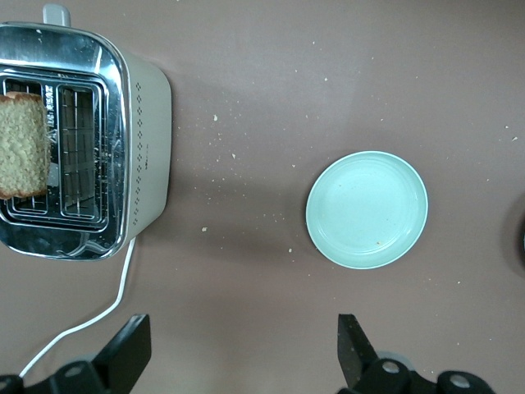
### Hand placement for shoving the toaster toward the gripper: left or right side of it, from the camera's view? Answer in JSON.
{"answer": "left"}

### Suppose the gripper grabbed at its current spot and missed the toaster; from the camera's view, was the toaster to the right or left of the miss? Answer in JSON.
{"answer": "left"}

